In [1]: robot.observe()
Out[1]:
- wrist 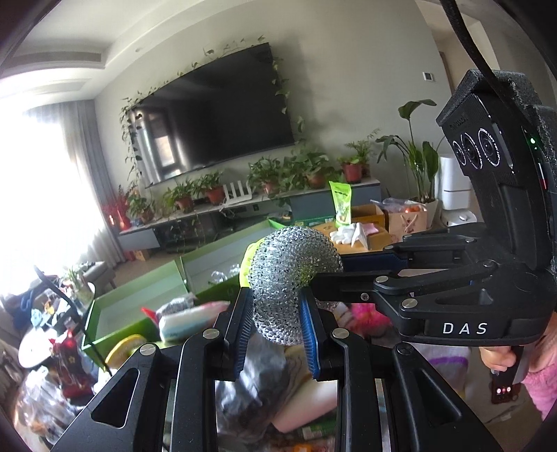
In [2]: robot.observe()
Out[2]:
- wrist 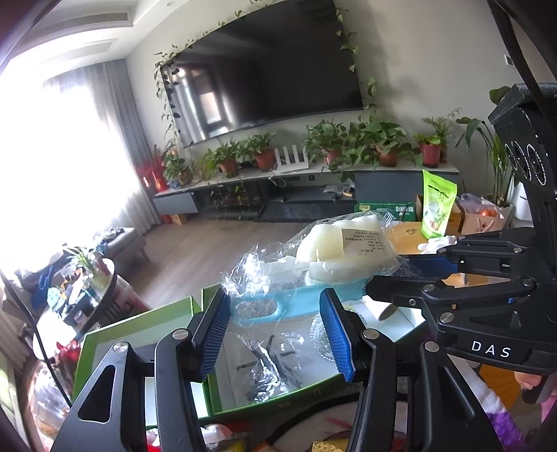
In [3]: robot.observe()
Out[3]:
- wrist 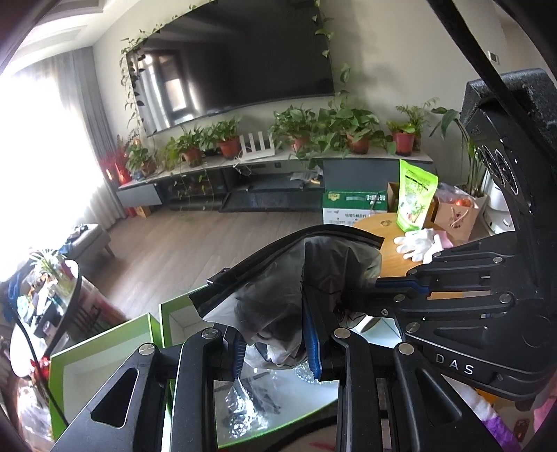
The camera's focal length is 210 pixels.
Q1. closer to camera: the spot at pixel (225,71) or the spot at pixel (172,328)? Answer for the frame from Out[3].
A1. the spot at pixel (172,328)

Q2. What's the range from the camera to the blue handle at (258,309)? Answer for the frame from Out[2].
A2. 0.11 m

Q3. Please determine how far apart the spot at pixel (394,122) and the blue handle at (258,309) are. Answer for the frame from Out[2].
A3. 1.46 m

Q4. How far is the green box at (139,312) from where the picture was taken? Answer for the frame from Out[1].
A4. 0.43 m

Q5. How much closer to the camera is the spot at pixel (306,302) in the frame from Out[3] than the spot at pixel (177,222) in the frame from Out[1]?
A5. 1.72 m

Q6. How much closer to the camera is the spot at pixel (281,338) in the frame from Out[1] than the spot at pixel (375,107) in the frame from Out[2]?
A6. 0.96 m

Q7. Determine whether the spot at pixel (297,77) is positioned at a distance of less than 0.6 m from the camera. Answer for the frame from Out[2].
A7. no

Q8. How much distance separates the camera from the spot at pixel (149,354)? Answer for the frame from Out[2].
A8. 0.06 m

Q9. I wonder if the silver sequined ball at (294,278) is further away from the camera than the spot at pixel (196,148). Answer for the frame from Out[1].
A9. no

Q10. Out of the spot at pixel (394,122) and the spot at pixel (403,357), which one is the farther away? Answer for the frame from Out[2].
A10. the spot at pixel (394,122)

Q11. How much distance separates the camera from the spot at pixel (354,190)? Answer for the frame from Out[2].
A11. 1.33 m

